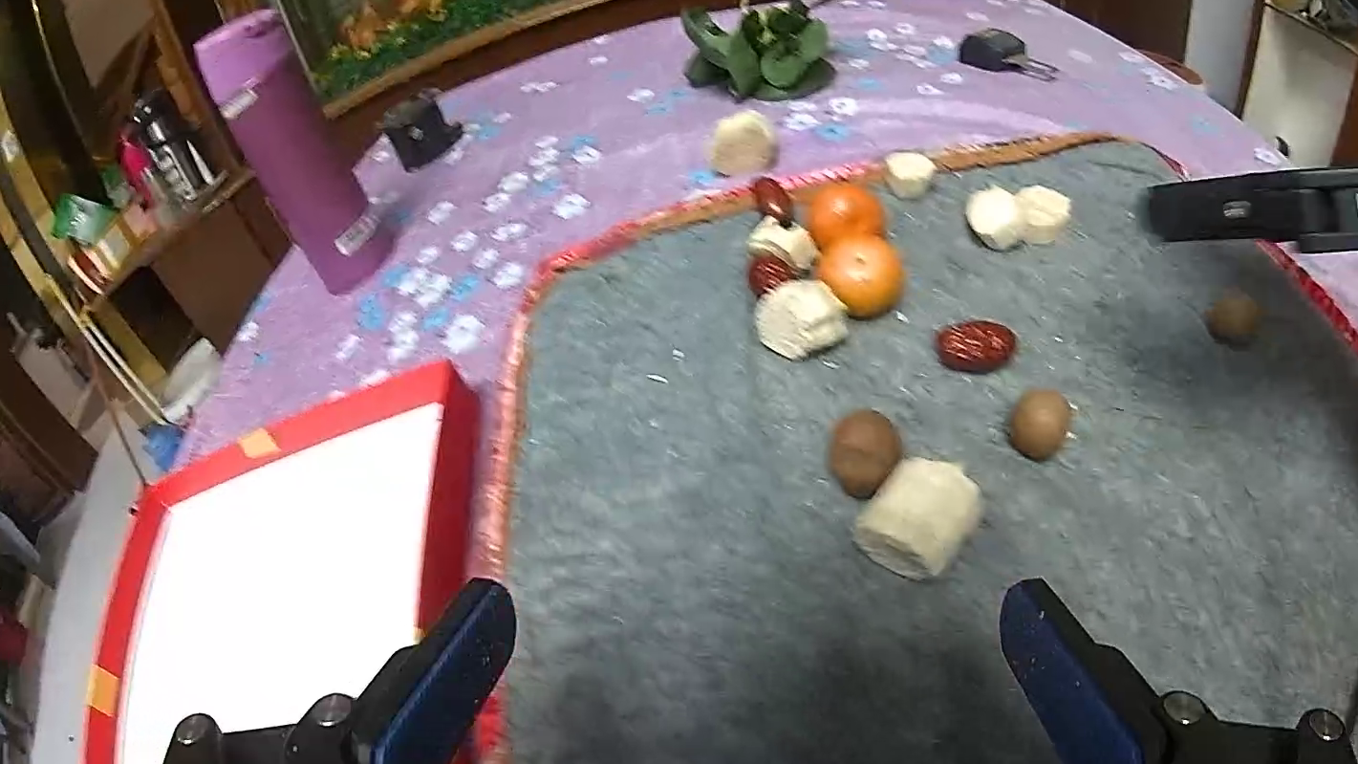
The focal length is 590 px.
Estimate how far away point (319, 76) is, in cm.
98.3
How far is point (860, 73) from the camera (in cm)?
42.5
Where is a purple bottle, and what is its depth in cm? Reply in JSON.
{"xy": [321, 211], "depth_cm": 30.2}
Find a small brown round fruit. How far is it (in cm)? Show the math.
Location: (862, 448)
Edges: (838, 481), (887, 419)
Size in pixels = √((887 − 838)² + (481 − 419)²) = 79 px
Physical size ≈ 2.4 cm
Depth = focal length × physical size / size in pixels = 590 × 2.4 / 79 = 17.9 cm
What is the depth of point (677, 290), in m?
0.262
